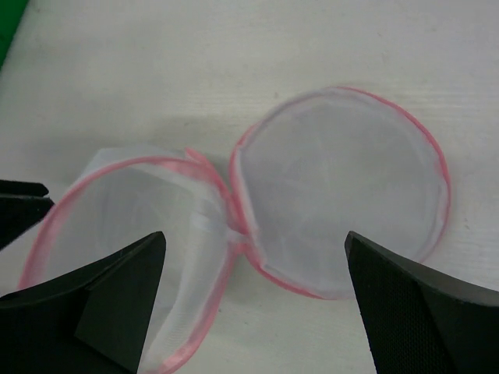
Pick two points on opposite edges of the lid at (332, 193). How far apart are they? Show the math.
Real size ≈ 16.4 cm
Endpoints: (244, 219), (445, 161)
Size in pixels = √((445 - 244)² + (219 - 161)²) = 209 px
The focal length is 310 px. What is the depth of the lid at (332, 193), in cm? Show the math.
Distance from the camera = focal length × real size / size in pixels = 310 × 16.4 / 209 = 24.3 cm
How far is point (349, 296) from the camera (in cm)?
25.8
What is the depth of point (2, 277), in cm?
54.6
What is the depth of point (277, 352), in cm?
29.9
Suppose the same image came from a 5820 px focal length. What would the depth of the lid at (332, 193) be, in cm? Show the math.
Distance from the camera = focal length × real size / size in pixels = 5820 × 16.4 / 209 = 456.7 cm
